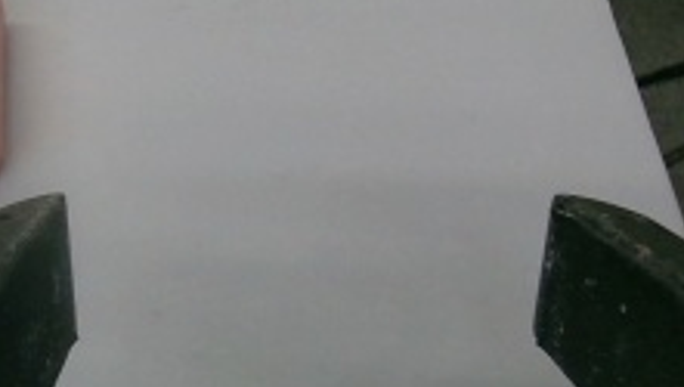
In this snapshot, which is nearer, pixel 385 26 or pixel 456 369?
pixel 456 369

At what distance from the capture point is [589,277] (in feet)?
0.288

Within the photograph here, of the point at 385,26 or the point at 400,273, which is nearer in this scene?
the point at 400,273

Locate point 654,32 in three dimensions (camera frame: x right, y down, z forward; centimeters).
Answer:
(55.5, -29.0, 129.3)

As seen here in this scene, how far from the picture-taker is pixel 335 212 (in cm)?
15.0

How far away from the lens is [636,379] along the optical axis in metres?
0.081

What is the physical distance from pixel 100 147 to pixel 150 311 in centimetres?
5.2

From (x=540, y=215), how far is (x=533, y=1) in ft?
0.238

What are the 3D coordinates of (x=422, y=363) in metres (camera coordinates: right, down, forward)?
(0.014, 0.032, 0.127)

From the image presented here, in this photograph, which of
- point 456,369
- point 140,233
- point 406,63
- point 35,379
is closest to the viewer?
point 35,379

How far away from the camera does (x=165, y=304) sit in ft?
0.448

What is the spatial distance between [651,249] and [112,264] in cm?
10.6

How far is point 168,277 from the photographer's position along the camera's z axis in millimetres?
141

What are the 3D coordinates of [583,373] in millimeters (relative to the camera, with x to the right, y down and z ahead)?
(30, 23, 90)

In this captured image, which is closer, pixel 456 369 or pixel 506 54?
pixel 456 369

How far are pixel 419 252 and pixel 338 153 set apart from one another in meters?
0.033

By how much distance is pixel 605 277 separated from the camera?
3.35 inches

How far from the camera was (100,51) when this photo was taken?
19.1cm

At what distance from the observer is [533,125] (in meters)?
0.164

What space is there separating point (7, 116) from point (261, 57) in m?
0.072

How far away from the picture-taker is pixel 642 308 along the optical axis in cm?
7.9

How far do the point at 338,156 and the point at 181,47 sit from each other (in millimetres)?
63

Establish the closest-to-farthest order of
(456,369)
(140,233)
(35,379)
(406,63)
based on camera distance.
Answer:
(35,379) → (456,369) → (140,233) → (406,63)
